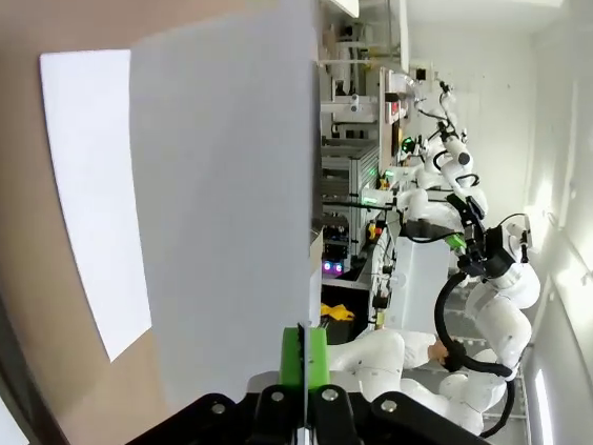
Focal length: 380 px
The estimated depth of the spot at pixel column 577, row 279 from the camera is 2.93 m.
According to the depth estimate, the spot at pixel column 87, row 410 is 0.30 m from the camera.
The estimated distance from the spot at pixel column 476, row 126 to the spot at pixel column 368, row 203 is 3.47 m.
